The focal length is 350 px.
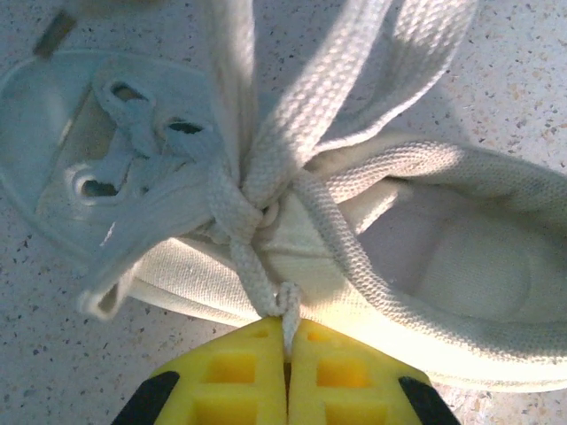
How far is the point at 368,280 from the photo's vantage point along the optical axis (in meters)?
0.074

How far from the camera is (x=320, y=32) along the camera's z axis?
18.7cm

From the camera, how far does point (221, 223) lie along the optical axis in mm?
76

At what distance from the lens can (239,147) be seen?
7.2 centimetres

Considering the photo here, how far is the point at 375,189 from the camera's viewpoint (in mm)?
89

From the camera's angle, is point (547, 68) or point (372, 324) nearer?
point (372, 324)

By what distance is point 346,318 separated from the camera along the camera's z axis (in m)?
0.081

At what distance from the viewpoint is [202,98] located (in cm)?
12.1

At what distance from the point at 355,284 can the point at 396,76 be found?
5.2 centimetres

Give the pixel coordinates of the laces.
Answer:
[292,133]

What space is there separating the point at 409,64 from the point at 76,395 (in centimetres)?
18.3

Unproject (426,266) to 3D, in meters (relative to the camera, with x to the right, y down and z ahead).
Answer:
(0.061, 0.023, 0.145)

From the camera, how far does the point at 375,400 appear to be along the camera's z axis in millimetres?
58

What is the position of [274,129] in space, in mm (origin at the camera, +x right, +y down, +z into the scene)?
(-2, -16, 69)

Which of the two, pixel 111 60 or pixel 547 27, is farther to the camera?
pixel 547 27

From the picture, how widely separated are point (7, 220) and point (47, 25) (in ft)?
0.386

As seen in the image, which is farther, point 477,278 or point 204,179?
point 477,278

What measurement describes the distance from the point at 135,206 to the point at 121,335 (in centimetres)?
9.9
